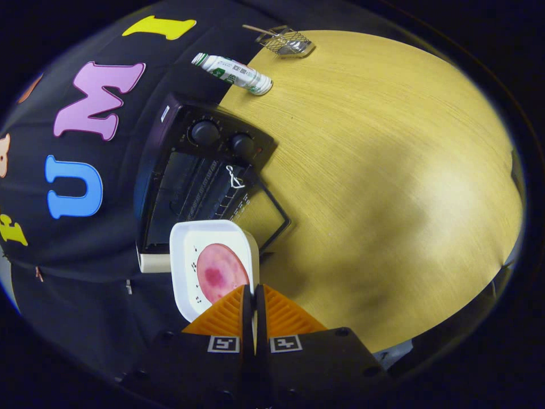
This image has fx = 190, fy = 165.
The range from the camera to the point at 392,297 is 17.4 cm.
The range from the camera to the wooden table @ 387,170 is 20.1 cm.
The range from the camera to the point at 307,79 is 28.3 cm.
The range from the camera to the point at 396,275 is 17.9 cm.
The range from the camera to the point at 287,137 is 31.7 cm.
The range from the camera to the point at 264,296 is 11.7 cm.
